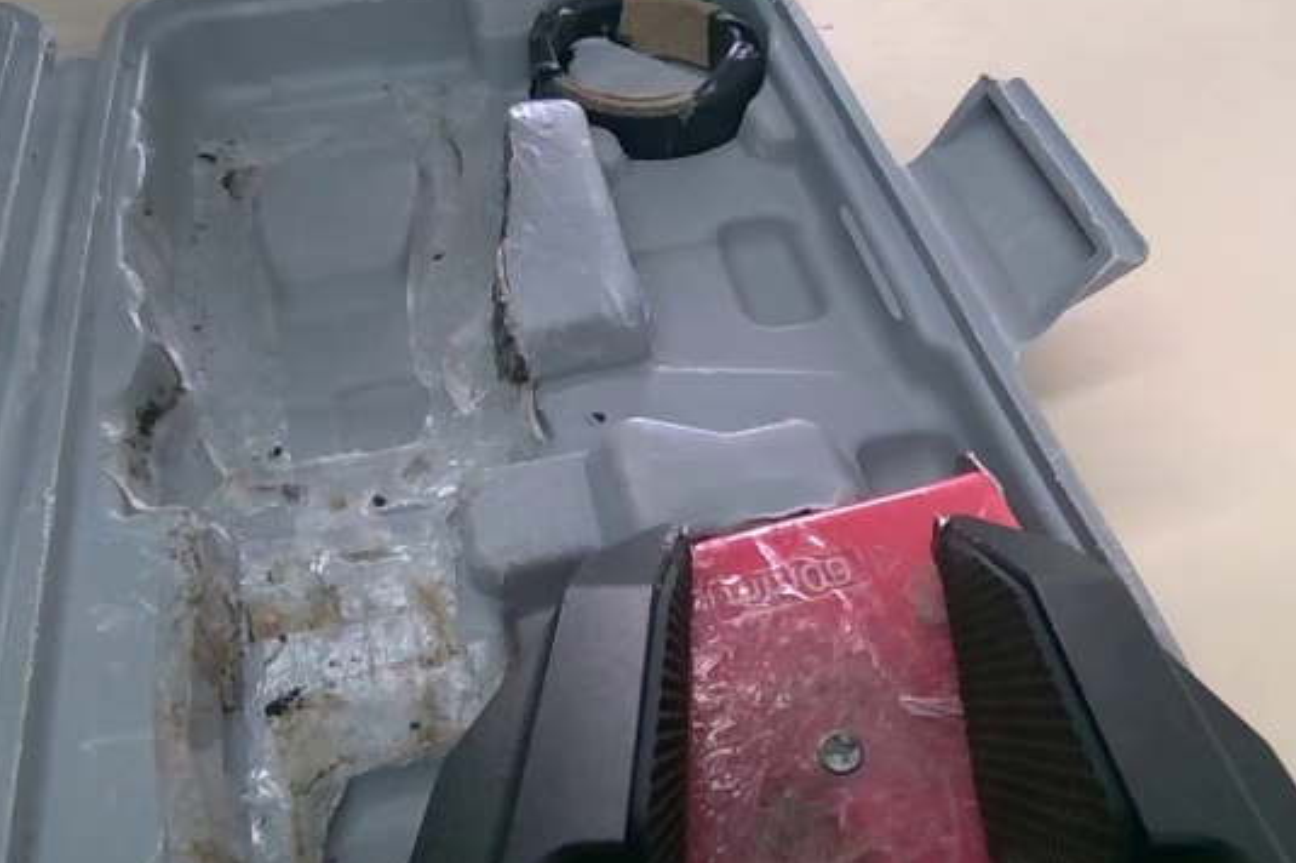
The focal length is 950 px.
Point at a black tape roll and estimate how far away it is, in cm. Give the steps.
Pixel: (664, 25)
Edges: (531, 75), (764, 75)
Size in the image = 764 - 531 = 233 px
Physical size ≈ 4.2 cm
Depth = focal length × physical size / size in the image = 950 × 4.2 / 233 = 17.1 cm
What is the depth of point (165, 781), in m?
0.093
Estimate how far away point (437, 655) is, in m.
0.114
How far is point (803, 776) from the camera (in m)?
0.091
